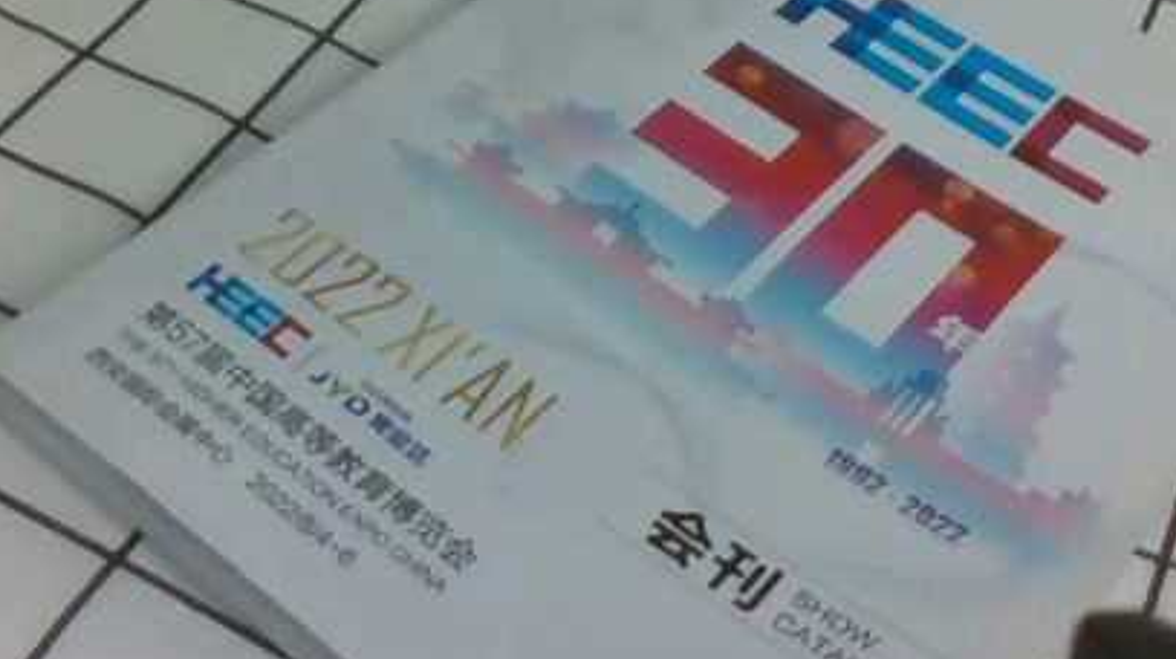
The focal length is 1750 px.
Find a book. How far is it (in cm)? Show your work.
Location: (683, 391)
Endpoints: (356, 87), (1089, 603)
Apparent size = sqrt((1089 - 356)**2 + (603 - 87)**2) = 896 px
True size ~ 20.9 cm
Depth = focal length * true size / apparent size = 1750 * 20.9 / 896 = 40.8 cm
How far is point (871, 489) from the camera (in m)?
0.376
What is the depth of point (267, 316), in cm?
38.8
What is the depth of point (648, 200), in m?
0.425
